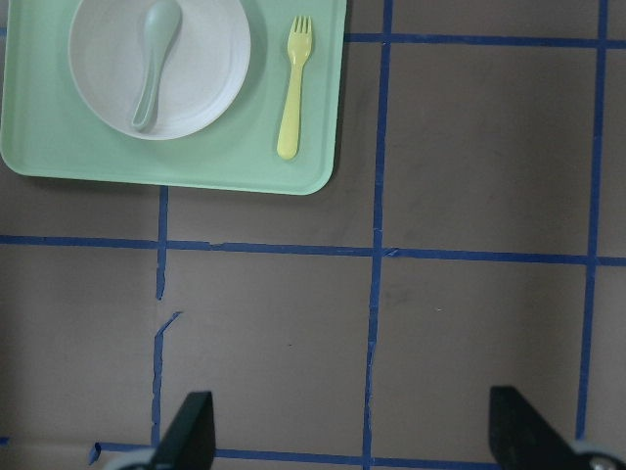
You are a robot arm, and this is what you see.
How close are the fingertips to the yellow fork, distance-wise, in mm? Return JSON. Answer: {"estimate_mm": 436}
